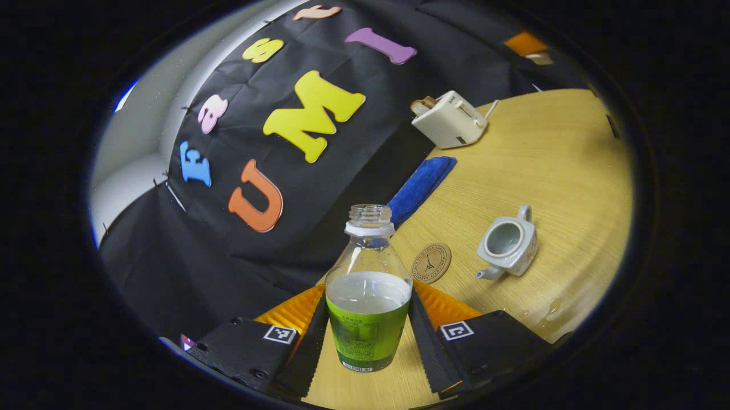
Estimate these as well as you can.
<question>Please report the distance between the lens and the surface at column 306, row 185. Give it in mm. Leave out the unit.</question>
<answer>609</answer>
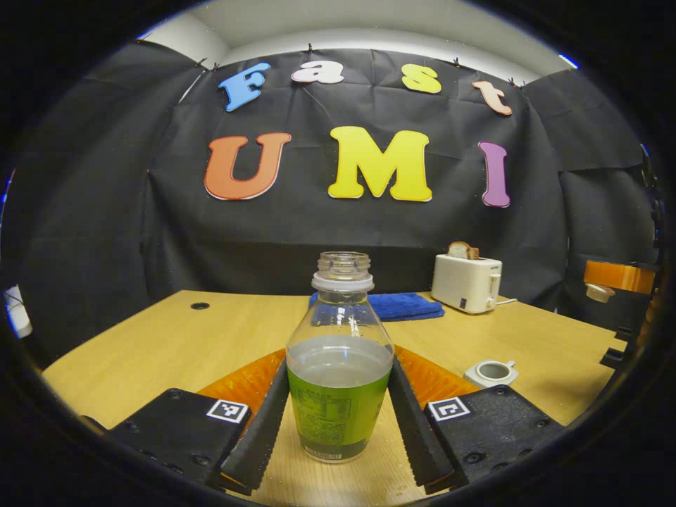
<question>Please report the distance between the lens and the surface at column 434, row 115. Give it in mm. Leave out the unit.</question>
<answer>640</answer>
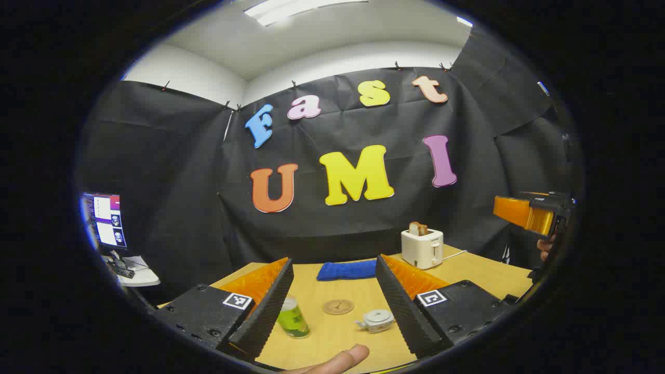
<question>Please report the distance between the lens and the surface at column 411, row 73. Give it in mm. Leave out the unit.</question>
<answer>773</answer>
